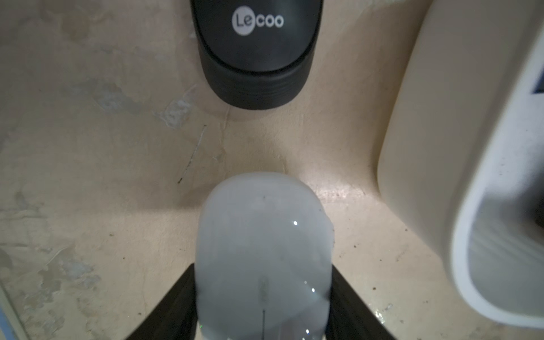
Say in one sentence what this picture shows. A smooth, rounded white object that looks like a computer mouse sits between dark gripper fingers, with a black item marked "Lecoo" and a white container nearby on a worn tan surface.
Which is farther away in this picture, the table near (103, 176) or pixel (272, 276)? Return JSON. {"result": "table near (103, 176)"}
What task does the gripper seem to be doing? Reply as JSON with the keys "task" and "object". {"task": "grasping or holding an object above a worn surface", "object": "smooth, rounded white item that looks like a computer mouse"}
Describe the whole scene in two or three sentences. The camera looks down on a scuffed, tan-coloured surface, with a shiny rounded white object between two dark gripper fingers at the bottom. At the top is a black object with a rounded end and the word "Lecoo" in white. Part of a white open container with rounded corners fills the right side.
